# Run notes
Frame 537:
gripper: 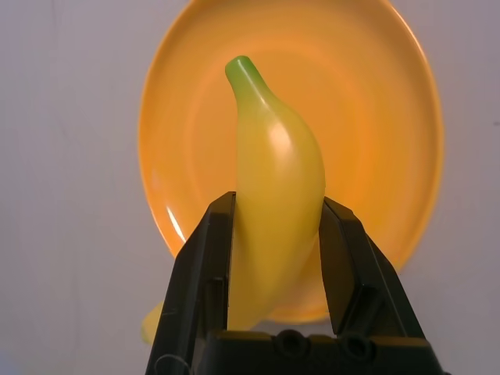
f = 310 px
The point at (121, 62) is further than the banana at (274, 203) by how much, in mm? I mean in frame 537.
141
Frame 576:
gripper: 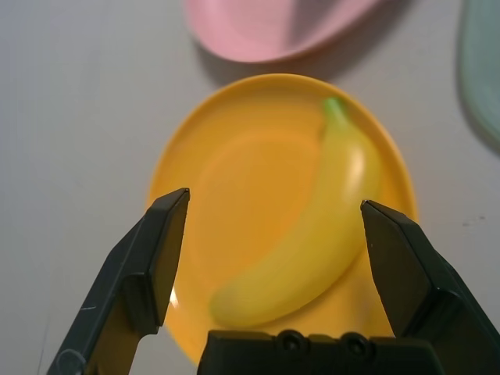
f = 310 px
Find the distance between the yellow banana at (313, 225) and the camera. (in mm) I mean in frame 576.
171
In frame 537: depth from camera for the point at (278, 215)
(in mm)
110
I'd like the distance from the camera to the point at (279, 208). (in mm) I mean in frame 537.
109
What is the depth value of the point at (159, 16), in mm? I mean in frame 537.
219
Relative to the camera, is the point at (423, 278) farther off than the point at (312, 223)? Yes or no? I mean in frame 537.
yes
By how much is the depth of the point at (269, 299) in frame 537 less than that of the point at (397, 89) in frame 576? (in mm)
38
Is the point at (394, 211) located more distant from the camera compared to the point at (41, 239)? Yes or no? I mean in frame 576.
no
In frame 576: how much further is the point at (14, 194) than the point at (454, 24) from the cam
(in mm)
260
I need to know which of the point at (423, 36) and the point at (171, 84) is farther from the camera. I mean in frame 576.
point at (171, 84)
